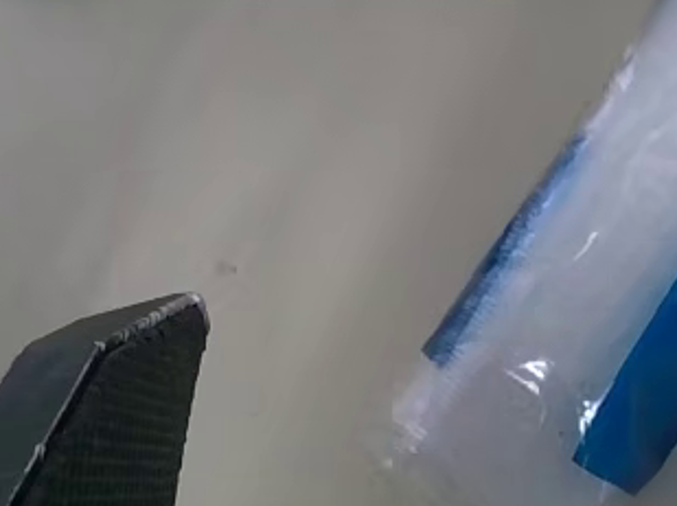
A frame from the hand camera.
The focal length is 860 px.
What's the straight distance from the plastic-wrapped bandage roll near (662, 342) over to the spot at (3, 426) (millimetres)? 85 mm
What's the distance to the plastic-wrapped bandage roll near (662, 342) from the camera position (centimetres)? About 11.5 cm from the camera.
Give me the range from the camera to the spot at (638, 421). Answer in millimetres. Somewhere near 117 mm.
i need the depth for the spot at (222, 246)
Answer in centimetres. Approximately 19.3 cm.
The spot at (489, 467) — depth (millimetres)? Around 124 mm.
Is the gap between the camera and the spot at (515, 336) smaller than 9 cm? no
